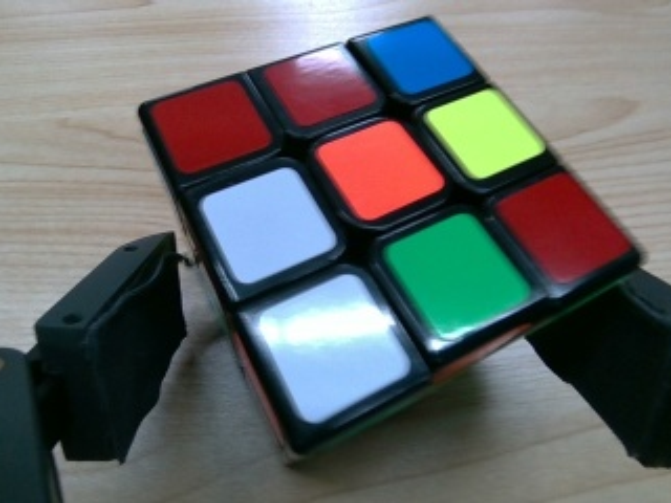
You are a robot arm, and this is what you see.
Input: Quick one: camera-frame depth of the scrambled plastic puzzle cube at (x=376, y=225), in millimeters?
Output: 64 millimeters
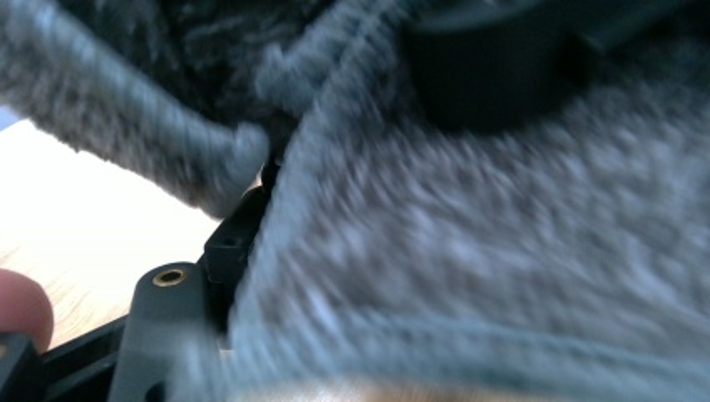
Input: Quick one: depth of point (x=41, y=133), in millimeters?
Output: 371 millimeters
